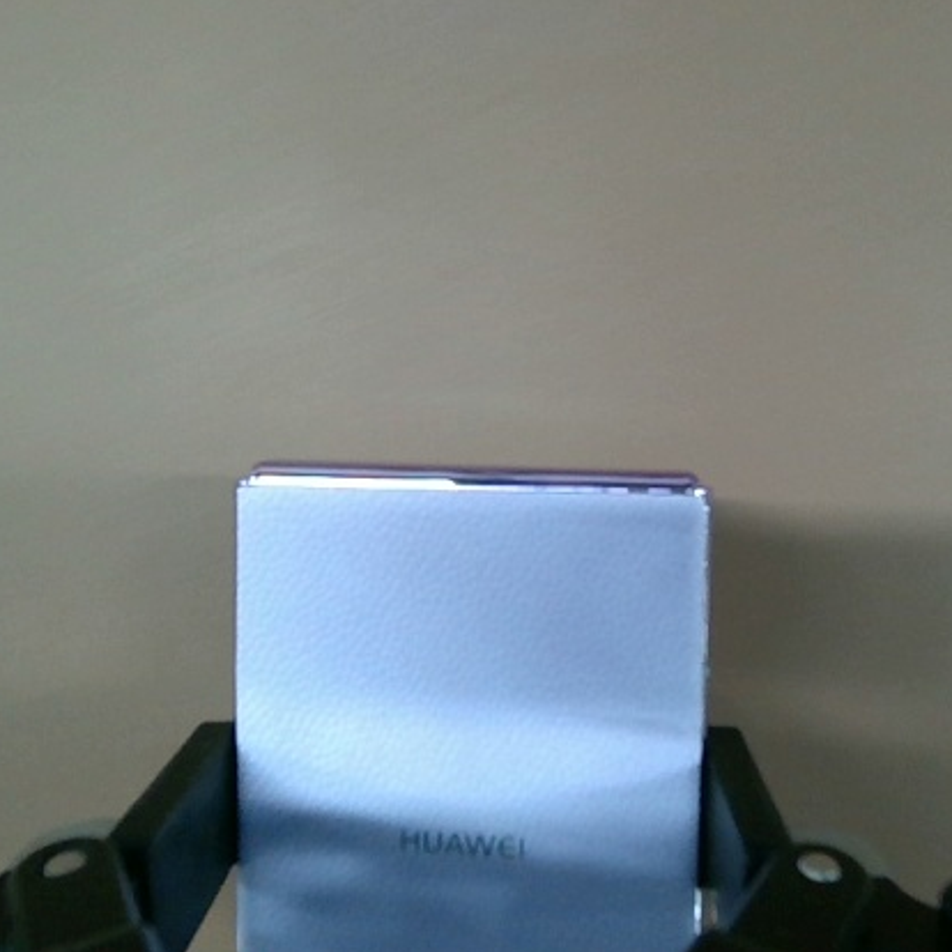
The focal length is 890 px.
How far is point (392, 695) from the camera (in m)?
0.14
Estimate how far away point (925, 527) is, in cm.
19.6
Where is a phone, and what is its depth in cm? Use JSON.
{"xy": [472, 663], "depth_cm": 13.9}
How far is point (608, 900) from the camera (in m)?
0.14
